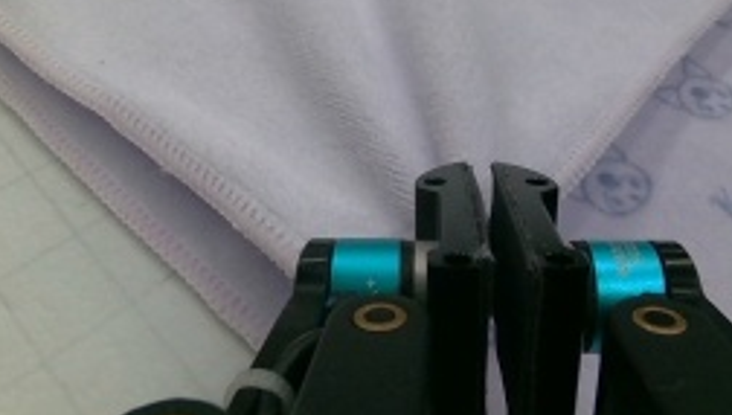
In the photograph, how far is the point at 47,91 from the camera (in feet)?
0.571

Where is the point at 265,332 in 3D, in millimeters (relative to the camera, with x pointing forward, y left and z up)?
(135, 21, -26)

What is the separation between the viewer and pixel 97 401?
128 mm

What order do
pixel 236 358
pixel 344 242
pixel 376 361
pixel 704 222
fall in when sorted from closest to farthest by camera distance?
1. pixel 376 361
2. pixel 344 242
3. pixel 236 358
4. pixel 704 222

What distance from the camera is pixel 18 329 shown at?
0.136 metres

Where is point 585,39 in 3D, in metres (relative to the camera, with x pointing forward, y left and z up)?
(0.191, -0.069, 0.053)

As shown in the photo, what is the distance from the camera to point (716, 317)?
0.243 ft

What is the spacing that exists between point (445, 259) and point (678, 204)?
10.8 cm

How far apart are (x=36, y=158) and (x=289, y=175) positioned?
7.0 centimetres

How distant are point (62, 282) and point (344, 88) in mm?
80

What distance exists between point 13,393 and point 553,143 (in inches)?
5.24

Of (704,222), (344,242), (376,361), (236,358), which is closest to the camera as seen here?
(376,361)

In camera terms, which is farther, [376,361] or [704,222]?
[704,222]

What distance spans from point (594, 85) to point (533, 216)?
0.105 metres

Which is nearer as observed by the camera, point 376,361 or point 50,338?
point 376,361

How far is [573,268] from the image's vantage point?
7.6 cm

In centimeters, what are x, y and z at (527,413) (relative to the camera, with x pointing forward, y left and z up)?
(8.1, -2.1, -2.7)

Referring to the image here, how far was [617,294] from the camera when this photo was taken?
7.7 cm

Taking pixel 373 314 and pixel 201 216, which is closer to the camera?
pixel 373 314

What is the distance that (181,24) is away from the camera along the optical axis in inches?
7.15

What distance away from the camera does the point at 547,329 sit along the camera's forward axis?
0.254 ft

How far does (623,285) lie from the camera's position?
0.255 feet

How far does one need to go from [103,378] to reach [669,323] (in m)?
0.108
